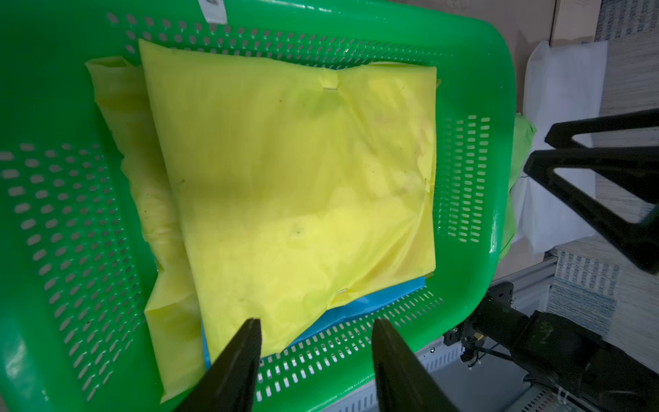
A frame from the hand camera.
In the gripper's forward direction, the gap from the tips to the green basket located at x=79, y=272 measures 37 mm.
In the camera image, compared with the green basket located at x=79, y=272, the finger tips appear lower.
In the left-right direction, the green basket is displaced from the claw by 139 mm left.
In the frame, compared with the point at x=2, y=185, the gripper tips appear lower.
